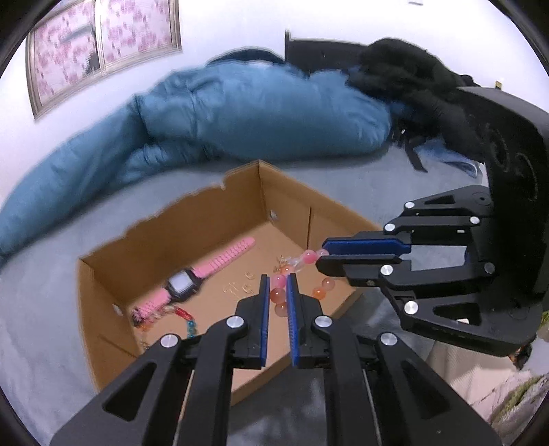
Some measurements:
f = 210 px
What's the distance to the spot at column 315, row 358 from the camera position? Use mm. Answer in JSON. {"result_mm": 64}
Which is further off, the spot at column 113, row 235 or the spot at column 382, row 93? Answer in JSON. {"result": "spot at column 382, row 93"}
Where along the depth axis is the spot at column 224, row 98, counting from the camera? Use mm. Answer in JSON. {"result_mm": 374}
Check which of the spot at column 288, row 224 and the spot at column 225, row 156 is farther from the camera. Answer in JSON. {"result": "spot at column 225, row 156"}
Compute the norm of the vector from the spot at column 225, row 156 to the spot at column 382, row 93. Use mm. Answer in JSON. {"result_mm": 603}
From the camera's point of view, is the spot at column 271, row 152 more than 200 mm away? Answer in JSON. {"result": true}
